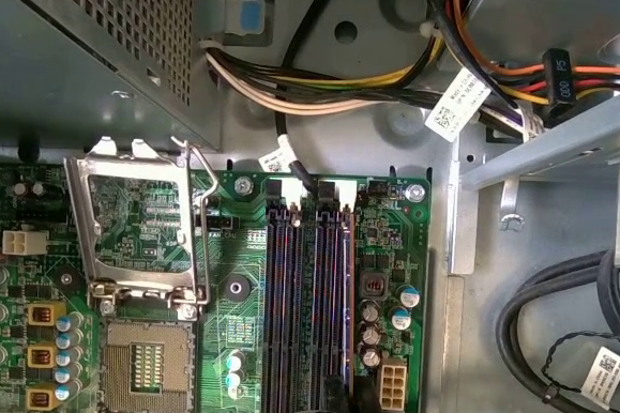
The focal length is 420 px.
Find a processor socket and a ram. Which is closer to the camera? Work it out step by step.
Processor socket: at (148, 366), depth ≈ 18.4 cm
Ram: at (348, 317), depth ≈ 16.2 cm
Depths: 16.2 < 18.4
Answer: ram
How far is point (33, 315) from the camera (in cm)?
17.9
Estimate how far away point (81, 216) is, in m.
0.166
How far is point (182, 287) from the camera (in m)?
0.178
